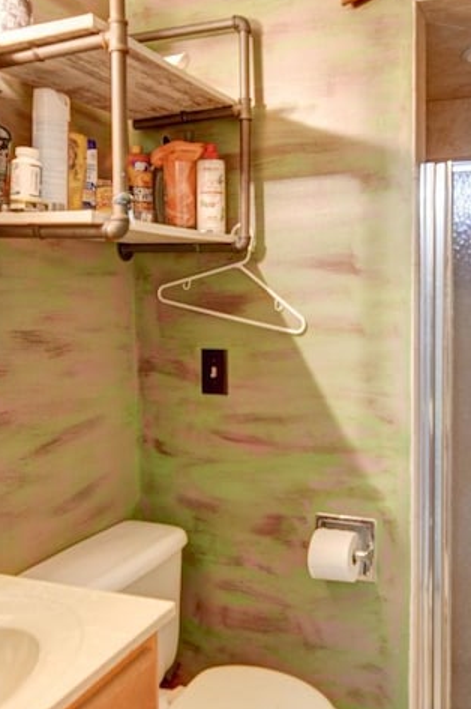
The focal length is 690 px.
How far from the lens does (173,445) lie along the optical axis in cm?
197

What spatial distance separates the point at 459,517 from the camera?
1733 mm

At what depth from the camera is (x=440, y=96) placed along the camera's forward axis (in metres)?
2.25

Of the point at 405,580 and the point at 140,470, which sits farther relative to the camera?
the point at 140,470

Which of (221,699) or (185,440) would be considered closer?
(221,699)

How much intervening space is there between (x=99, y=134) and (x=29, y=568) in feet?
3.48

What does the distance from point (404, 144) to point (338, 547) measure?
984mm

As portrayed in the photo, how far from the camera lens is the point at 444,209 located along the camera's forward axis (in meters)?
1.66

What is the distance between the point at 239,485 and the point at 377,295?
644 millimetres

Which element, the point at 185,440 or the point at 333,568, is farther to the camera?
the point at 185,440

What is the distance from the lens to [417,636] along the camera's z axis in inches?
68.4

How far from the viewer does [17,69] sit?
1.44 metres

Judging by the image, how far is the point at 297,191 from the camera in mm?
1728

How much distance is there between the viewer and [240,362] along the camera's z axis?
185 centimetres

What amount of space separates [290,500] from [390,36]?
1.19m

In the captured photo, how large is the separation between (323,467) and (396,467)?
7.6 inches

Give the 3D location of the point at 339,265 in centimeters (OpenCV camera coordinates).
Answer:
(27, -23, 170)

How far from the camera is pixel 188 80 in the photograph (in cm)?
152

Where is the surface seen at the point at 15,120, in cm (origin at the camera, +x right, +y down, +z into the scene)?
(-46, -50, 151)

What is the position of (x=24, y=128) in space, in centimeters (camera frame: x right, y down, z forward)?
(-45, -49, 153)

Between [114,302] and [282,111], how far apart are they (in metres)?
0.67
